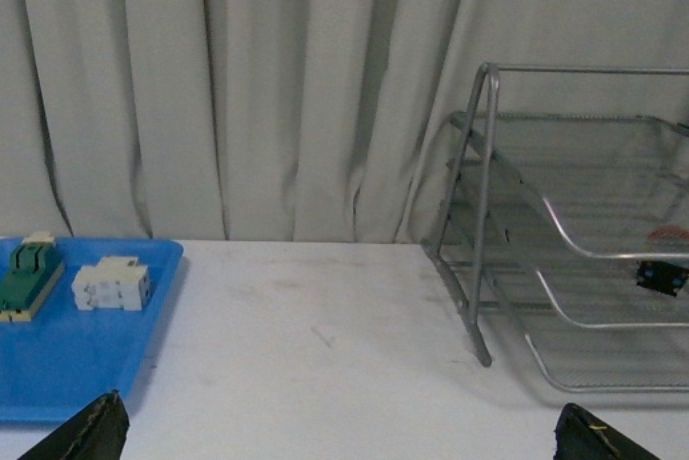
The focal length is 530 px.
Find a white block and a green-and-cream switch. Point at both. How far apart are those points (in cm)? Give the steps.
White block: pixel (109, 286), depth ≈ 58.2 cm
Green-and-cream switch: pixel (25, 280), depth ≈ 60.2 cm
Difference in the image plane ≈ 10.3 cm
Depth difference = 60.2 - 58.2 = 2.0 cm
Straight-line distance = √(difference in the image plane² + depth difference²) = √(10.3² + 2.0²) = 10.5 cm
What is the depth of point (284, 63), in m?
0.618
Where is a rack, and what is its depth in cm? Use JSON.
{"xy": [484, 214], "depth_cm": 52.5}
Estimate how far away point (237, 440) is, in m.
0.439
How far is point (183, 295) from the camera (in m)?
0.630
